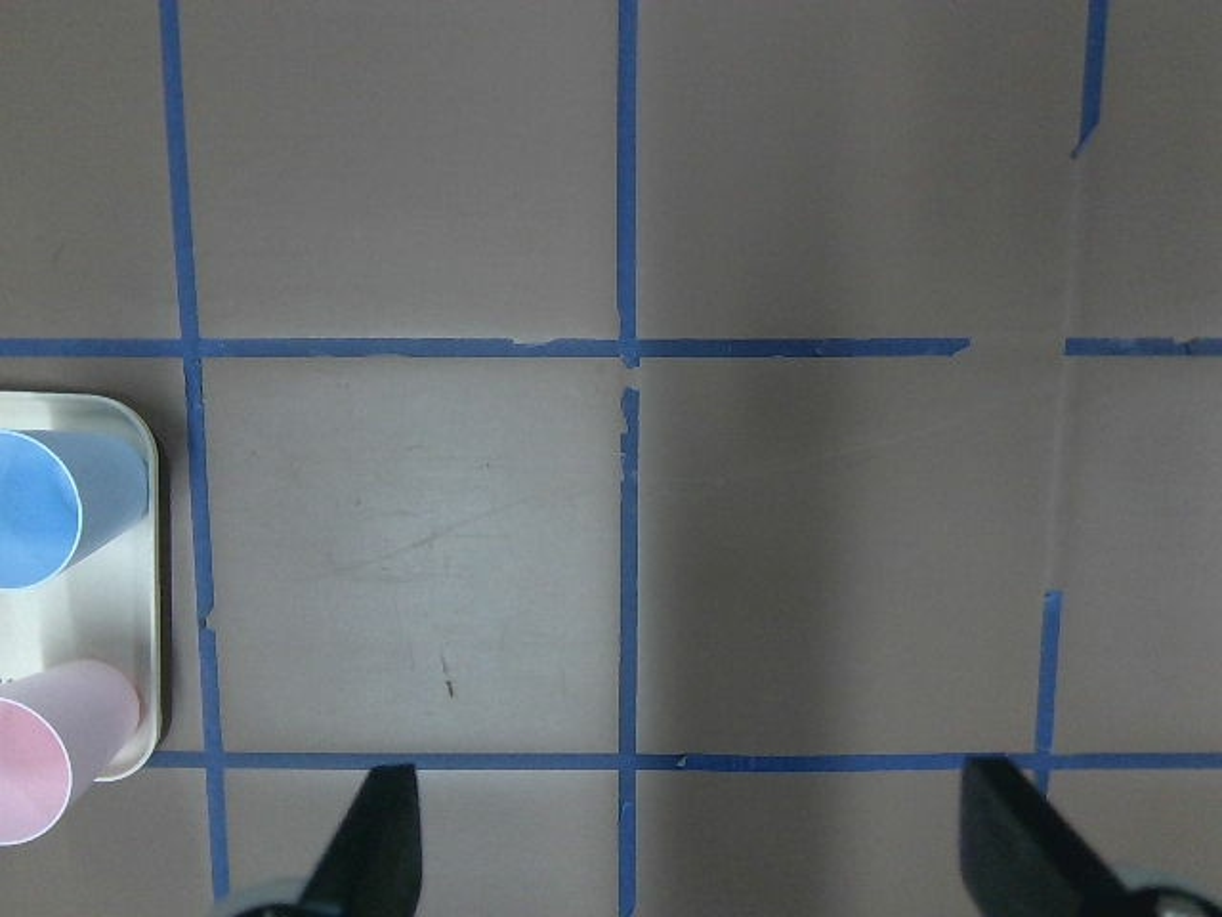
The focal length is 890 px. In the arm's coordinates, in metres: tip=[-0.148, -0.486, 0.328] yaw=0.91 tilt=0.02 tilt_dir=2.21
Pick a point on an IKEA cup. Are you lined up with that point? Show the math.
IKEA cup: at (73, 488)
Where the gripper would land: (640, 509)
Error right in the image ≈ -0.262 m
Error up in the image ≈ 0.028 m
Image right, in the arm's axes = (cos(yaw), sin(yaw)) = (cos(0.91), sin(0.91)) = (0.614, 0.790)
Image up, in the arm's axes = (-sin(yaw), cos(yaw)) = (-0.790, 0.614)
Move = error right * image right + error up * image up = -0.262 * (0.614, 0.790) + 0.028 * (-0.790, 0.614) = (-0.183, -0.190) m
Target = tip + move = (-0.148, -0.486) + (-0.183, -0.190) = (-0.331, -0.676) m
Distance to move = sqrt((-0.183)^2 + (-0.190)^2) = 0.264 m
Lined up (within 0.02 m)? 0.264 >= 0.02, so no
